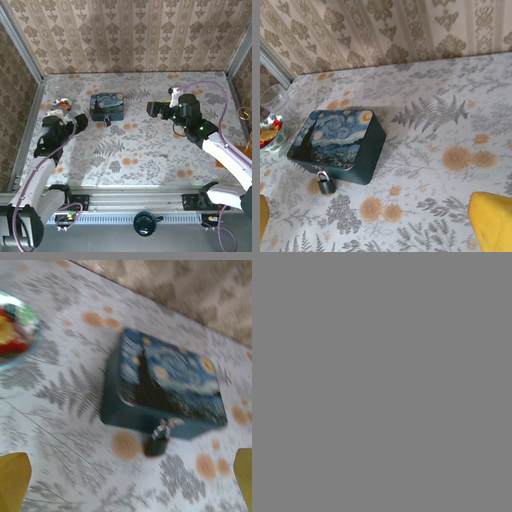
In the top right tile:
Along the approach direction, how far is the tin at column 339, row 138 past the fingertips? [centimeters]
About 27.5 centimeters along the axis.
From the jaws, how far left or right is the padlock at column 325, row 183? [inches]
3.1 inches left, roughly.
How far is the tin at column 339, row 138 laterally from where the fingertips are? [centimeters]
Approximately 5.0 centimeters left.
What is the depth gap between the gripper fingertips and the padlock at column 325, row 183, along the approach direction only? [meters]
I'd say 0.249 meters.
